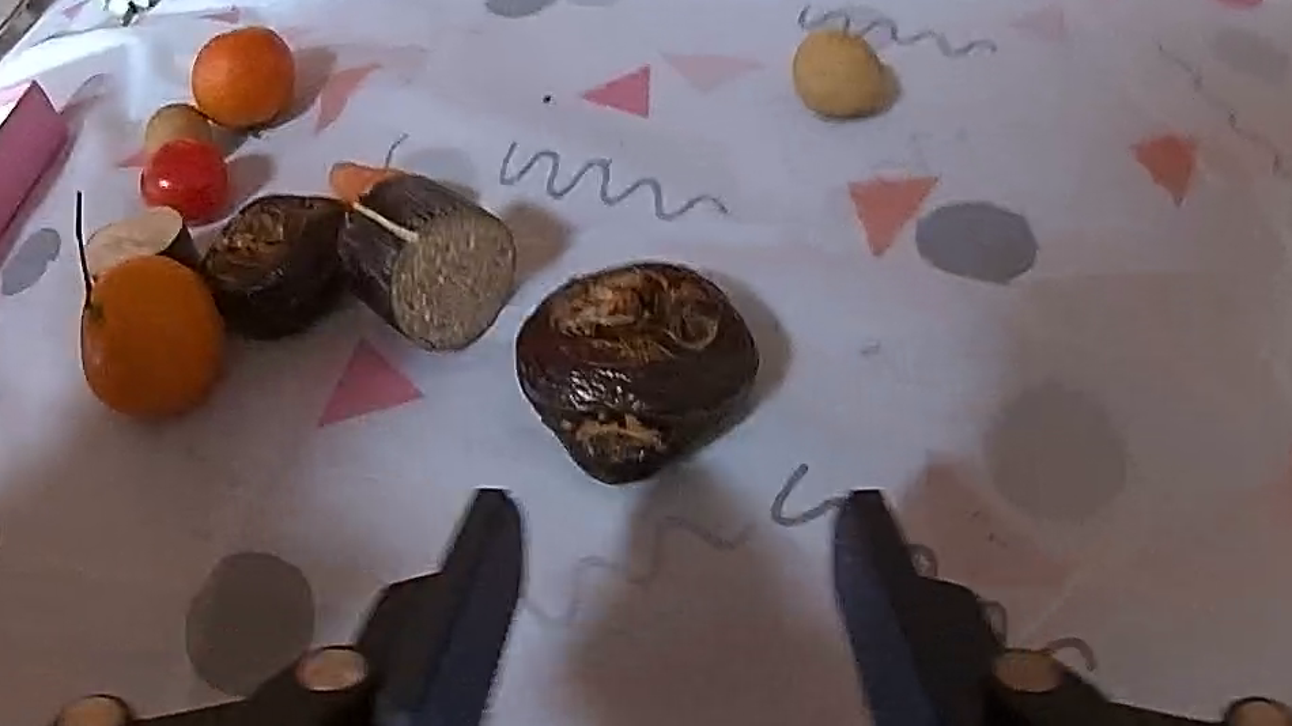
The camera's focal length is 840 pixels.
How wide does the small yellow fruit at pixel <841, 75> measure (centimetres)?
2.8 cm
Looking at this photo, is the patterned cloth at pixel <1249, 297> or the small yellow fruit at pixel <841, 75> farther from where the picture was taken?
the small yellow fruit
